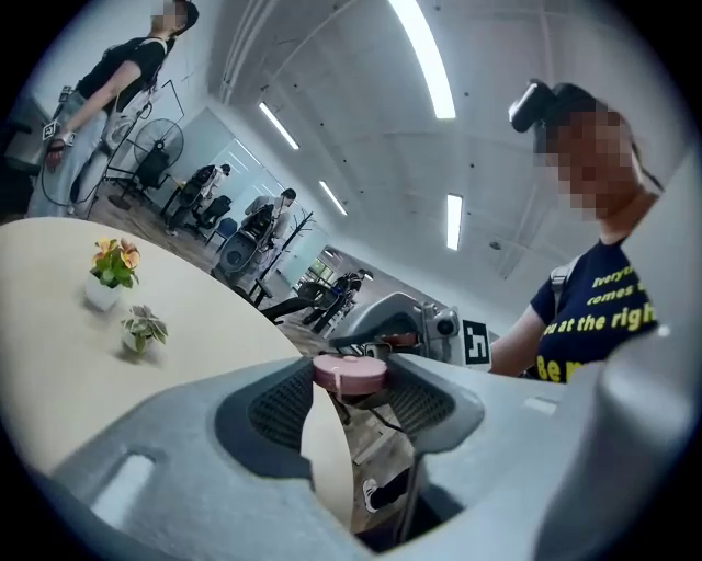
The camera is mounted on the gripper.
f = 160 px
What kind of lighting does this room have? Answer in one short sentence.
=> The room is lit by long, bright white strip lights on the ceiling.
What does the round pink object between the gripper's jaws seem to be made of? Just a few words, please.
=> Probably smooth plastic
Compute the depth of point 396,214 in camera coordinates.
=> 14.7 feet
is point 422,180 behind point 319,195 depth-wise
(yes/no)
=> No
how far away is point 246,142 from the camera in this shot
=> 9.7 feet
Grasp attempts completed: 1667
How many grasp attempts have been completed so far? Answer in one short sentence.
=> So far, 1667 grasp attempts have been completed.
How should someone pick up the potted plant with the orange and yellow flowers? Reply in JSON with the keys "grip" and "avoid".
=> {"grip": "hold the white pot gently around its sides and keep it upright", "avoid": "squeezing or pulling on the flowers and leaves"}
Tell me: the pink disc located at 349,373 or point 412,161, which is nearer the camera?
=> The pink disc located at 349,373
